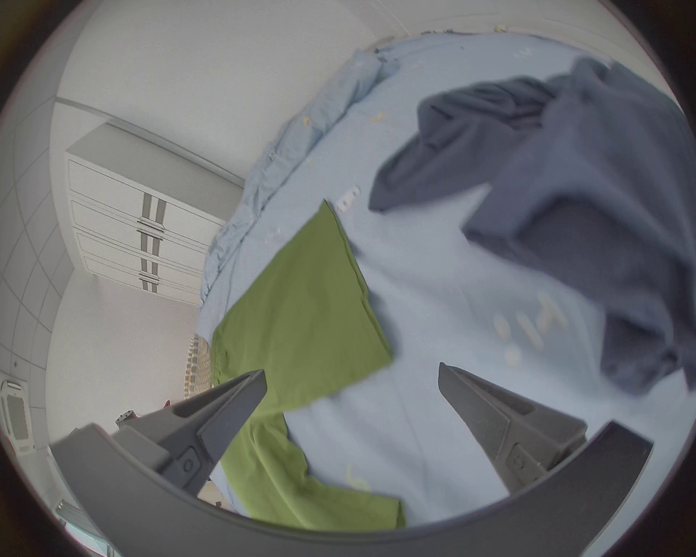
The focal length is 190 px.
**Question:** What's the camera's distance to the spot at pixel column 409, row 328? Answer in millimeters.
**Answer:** about 143mm

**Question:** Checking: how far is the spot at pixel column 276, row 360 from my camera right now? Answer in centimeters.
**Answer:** about 23.9cm

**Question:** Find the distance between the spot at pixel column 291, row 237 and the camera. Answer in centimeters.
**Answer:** about 34.2cm

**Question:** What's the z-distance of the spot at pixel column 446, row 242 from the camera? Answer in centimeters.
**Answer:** about 14.4cm

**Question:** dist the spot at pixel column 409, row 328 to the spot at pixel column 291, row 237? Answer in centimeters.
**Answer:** about 27.8cm

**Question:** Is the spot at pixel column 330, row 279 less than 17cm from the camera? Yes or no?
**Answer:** no

